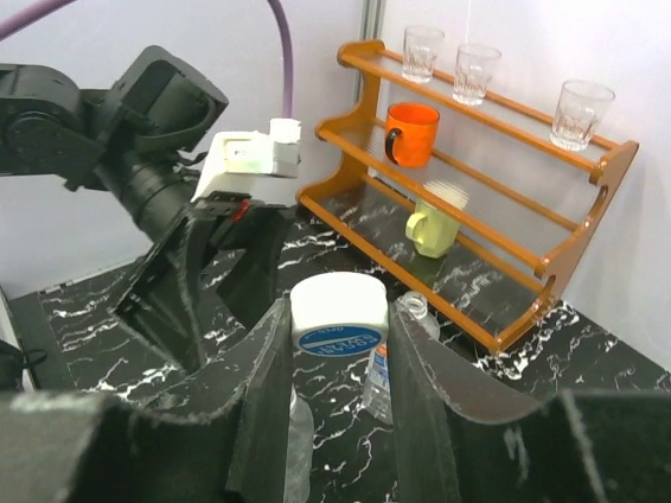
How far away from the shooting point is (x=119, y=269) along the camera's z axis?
2.555ft

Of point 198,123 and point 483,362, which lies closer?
point 198,123

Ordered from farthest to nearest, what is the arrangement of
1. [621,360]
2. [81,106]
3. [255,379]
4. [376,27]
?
[376,27], [621,360], [81,106], [255,379]

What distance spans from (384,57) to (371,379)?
1.946 feet

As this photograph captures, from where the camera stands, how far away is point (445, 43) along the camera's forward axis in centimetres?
78.5

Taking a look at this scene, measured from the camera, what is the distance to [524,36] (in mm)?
674

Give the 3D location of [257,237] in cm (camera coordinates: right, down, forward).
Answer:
(-6.5, -1.1, 39.3)

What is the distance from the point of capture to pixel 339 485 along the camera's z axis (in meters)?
0.526

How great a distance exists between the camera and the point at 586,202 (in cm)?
69.8

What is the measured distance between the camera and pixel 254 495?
8.6 cm

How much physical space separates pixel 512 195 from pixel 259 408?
2.434ft

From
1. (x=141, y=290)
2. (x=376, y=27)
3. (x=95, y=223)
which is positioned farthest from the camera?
(x=376, y=27)

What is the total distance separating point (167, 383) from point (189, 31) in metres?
0.518

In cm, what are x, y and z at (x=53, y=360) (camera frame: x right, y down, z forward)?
(-38.1, 14.7, 63.2)

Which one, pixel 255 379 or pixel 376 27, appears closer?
pixel 255 379

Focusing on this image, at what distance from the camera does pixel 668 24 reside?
534 millimetres

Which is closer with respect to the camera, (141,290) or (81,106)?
(141,290)

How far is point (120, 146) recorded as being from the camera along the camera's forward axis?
0.361m

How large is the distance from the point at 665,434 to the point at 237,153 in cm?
31.1

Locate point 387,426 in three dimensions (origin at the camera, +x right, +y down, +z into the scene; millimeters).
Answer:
(66, 222, 586)

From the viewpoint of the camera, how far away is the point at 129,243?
84.5 cm

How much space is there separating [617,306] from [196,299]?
0.668m

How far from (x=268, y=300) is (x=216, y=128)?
20.51 inches
